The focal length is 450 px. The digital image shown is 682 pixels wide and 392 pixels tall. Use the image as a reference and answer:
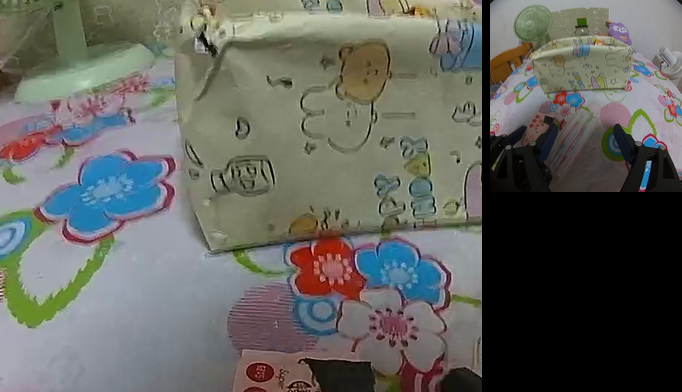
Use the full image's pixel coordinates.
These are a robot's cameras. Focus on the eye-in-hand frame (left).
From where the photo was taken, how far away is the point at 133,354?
0.15 metres

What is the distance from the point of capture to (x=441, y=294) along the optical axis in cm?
16.3

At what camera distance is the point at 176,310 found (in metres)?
0.17

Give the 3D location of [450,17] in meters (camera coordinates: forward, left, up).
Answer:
(0.281, -0.139, 0.137)

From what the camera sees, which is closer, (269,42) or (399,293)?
(269,42)

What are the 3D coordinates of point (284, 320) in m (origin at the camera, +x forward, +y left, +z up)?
(0.158, -0.016, -0.045)

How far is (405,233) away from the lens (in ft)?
0.65

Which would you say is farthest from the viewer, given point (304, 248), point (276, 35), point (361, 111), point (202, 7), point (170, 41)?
point (170, 41)

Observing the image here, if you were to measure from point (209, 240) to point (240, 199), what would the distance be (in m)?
0.03

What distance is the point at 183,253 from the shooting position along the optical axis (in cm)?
19.8

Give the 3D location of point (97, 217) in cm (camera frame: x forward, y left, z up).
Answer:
(23.2, 7.5, -0.8)

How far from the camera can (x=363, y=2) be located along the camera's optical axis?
0.907 feet

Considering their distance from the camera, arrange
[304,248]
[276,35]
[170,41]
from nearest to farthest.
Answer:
[276,35], [304,248], [170,41]

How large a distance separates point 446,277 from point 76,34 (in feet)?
1.57

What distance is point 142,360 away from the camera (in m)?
0.15

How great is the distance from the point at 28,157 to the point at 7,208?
0.245 feet

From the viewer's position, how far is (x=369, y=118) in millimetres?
163

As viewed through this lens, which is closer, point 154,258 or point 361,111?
point 361,111

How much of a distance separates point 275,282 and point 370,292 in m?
0.04

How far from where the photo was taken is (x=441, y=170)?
0.586 ft

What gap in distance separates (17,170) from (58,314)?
17.2 centimetres

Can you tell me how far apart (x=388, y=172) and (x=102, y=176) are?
17.3 cm

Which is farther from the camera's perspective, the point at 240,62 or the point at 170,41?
the point at 170,41
